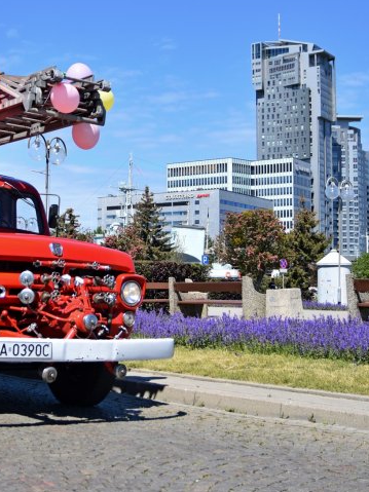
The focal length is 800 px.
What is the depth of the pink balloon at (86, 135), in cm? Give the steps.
Edges: (71, 136), (100, 136)
Physical span ~ 29.8 cm
Apparent span = 100 - 71 = 29 px
Distance = focal length * physical span / apparent span = 800 * 29.8 / 29 = 822.1 cm
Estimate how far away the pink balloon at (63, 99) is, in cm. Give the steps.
Edges: (64, 81), (64, 114)
Physical span ~ 30.1 cm
Apparent span = 114 - 81 = 33 px
Distance = focal length * physical span / apparent span = 800 * 30.1 / 33 = 729.7 cm
